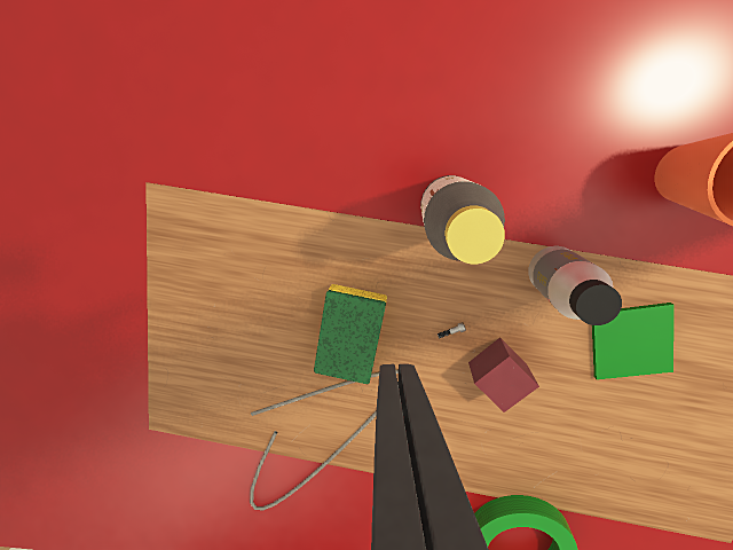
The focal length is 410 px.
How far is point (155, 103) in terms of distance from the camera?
1.226 feet

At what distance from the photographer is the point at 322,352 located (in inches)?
15.56

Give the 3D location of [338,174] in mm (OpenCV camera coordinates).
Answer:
(-25, -91, 374)

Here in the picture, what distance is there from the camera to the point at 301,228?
0.390 metres

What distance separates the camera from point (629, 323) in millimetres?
377

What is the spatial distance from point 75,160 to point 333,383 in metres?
0.333

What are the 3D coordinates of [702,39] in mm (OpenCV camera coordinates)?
(259, -181, 318)

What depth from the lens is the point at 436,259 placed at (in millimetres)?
385

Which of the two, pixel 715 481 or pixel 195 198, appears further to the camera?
pixel 715 481

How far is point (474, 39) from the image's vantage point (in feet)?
1.095

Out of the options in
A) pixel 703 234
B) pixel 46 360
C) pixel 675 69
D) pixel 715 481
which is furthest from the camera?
pixel 46 360

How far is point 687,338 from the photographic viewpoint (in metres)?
0.381

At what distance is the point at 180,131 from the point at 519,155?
0.996 feet

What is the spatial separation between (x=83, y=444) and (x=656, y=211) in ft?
2.145

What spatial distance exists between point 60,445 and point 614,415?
0.622 meters

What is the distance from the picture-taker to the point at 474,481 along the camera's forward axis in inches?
17.62

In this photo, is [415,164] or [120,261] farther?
[120,261]
